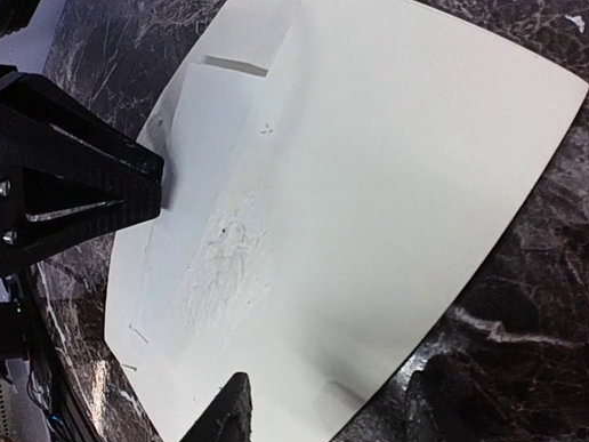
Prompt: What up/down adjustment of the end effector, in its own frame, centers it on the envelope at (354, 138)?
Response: 2.1 in up

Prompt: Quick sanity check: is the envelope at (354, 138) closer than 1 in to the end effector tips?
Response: no

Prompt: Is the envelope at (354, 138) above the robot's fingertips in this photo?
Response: yes

